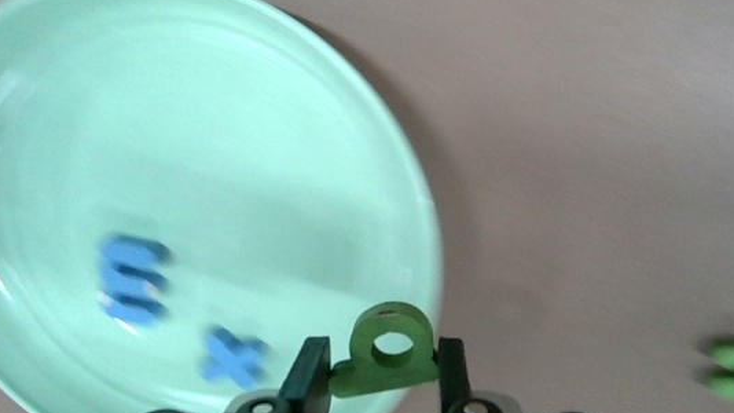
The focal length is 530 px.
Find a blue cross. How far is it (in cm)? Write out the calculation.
Location: (235, 358)
Endpoints: (209, 353), (260, 364)
Size in pixels = √((260 − 209)² + (364 − 353)²) = 52 px
Real size ≈ 2.2 cm
Distance = focal length × real size ÷ size in pixels = 530 × 2.2 ÷ 52 = 22.4 cm
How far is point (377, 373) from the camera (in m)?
0.151
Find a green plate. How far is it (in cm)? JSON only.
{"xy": [153, 103], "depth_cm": 20.3}
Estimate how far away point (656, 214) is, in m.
0.203
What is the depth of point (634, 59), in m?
0.188
